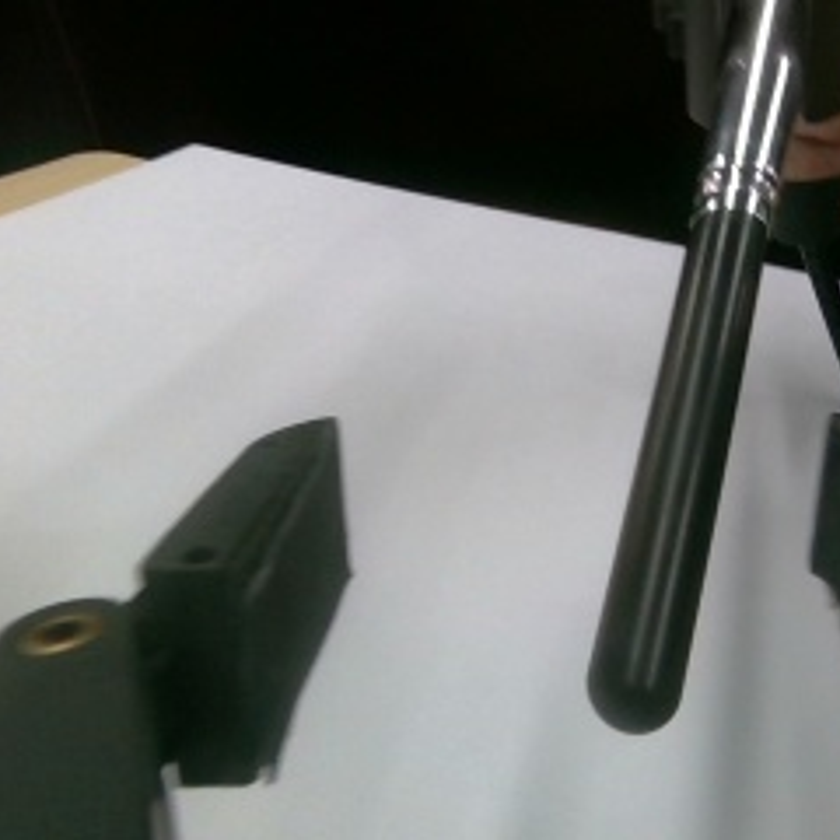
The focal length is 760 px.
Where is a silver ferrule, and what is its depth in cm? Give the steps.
Location: (761, 68)
Opposite edges: (718, 104), (794, 120)
Apparent size = √((794 - 718)² + (120 - 104)²) = 78 px
Real size ≈ 1.2 cm
Distance = focal length · real size / apparent size = 760 · 1.2 / 78 = 11.7 cm
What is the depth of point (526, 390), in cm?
35.6
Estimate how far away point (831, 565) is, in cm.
9.7
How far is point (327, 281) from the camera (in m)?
0.425
